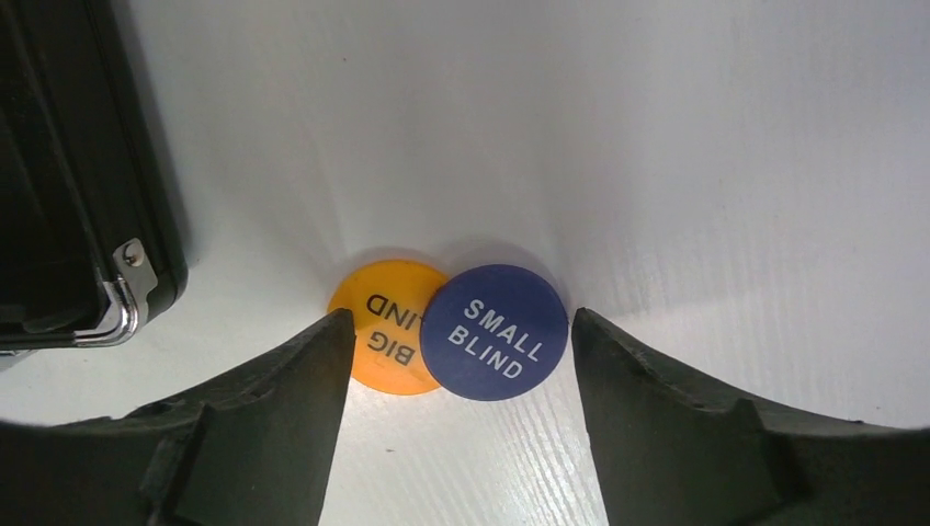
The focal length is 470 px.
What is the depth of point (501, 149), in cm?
13.4
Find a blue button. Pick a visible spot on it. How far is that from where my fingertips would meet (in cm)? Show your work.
Where the fingertips would meet: pixel (463, 317), depth ≈ 14.9 cm
Blue button: pixel (495, 318), depth ≈ 14.5 cm
Ahead = object depth - fingertip depth = 14.5 - 14.9 = -0.4 cm
Right of the fingertips ≈ 1.0 cm
Down from the fingertips ≈ 0.0 cm
Distance = sqrt(ahead^2 + right^2 + down^2) = sqrt((-0.4)^2 + 1.0^2 + 0.0^2) = 1.1 cm
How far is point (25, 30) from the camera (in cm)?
9.5
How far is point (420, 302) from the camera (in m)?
0.15
